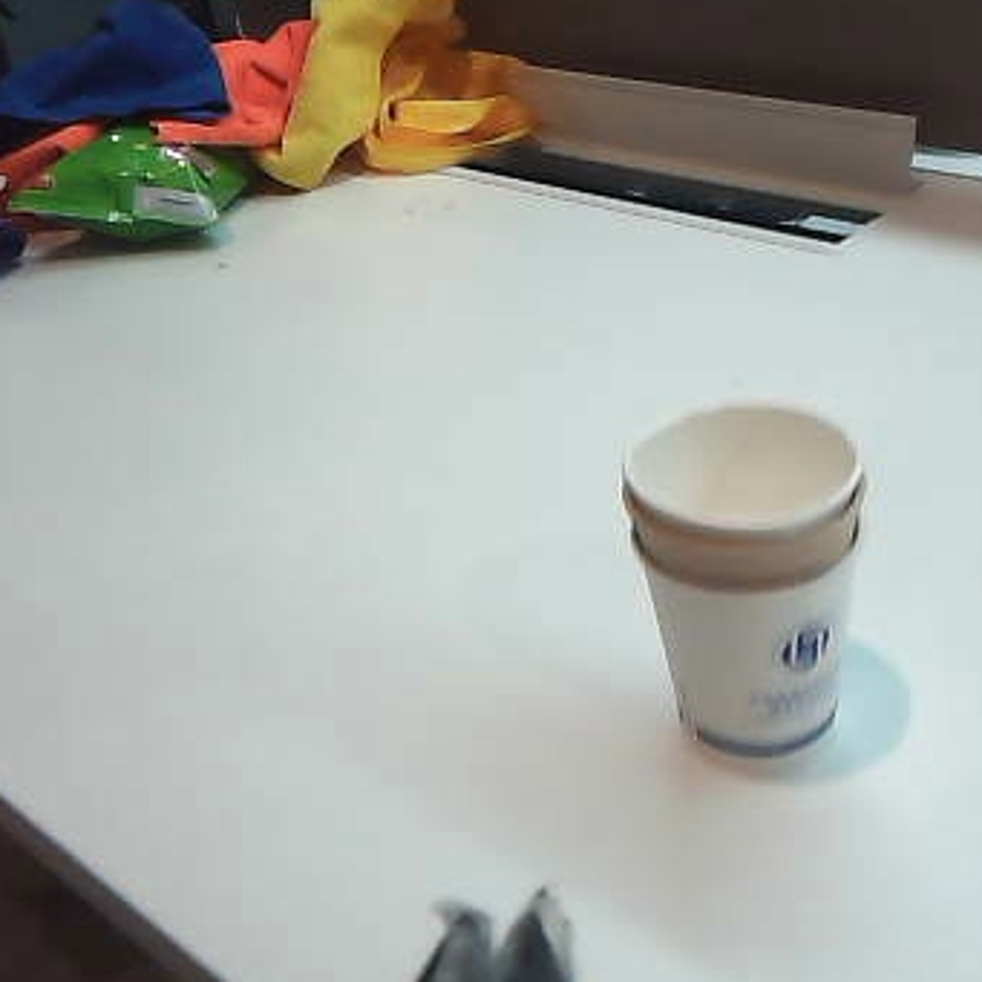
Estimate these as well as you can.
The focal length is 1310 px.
Input: to reach the round blue logo do the jaws go right?
Output: Yes.
Input: Distance of the cup seen at (747,491) from the gripper fingertips, in meters?
Output: 0.361 m.
